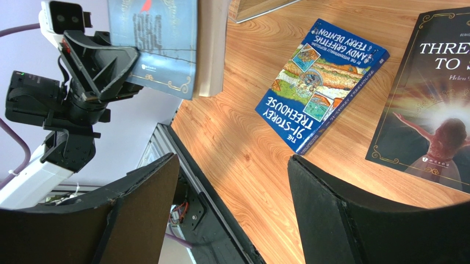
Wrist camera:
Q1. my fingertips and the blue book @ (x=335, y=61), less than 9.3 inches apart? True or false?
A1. false

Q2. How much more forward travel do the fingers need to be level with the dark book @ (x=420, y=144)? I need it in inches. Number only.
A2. 3.4

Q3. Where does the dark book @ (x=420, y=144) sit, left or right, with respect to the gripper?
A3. right

